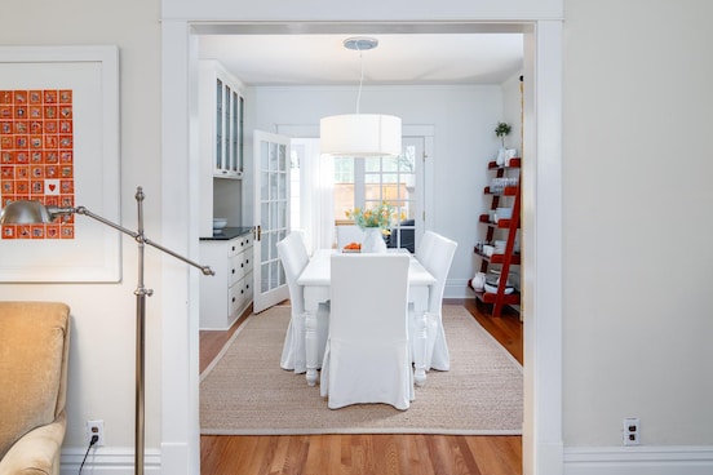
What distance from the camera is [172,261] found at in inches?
87.7

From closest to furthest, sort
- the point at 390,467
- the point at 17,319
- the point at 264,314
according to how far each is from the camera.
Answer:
the point at 17,319 < the point at 390,467 < the point at 264,314

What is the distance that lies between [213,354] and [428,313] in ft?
5.50

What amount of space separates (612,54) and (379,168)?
4.54 meters

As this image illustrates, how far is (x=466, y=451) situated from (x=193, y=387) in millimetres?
1330

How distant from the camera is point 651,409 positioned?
2307 millimetres

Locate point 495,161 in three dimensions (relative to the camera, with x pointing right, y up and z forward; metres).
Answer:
(1.49, 0.81, 6.20)

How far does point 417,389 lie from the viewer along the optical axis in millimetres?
3585

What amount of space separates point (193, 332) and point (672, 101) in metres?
2.10

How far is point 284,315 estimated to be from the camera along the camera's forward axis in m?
5.65

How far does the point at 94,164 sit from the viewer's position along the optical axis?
2.22 meters

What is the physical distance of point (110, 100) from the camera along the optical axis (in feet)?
7.21

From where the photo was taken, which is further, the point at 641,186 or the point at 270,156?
the point at 270,156

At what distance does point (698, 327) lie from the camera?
7.54 feet

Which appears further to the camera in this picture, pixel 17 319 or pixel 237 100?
pixel 237 100

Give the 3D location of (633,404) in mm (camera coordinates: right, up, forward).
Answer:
(1103, -666, 2305)

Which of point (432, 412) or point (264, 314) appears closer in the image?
point (432, 412)

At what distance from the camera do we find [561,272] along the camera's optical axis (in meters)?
2.26

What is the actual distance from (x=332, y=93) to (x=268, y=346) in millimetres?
3168

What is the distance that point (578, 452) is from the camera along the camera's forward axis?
229 cm

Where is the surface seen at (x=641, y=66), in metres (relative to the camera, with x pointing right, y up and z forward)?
(1.11, 0.67, 2.25)

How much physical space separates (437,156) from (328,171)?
1.33 meters

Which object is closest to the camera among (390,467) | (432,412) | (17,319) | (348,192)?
(17,319)
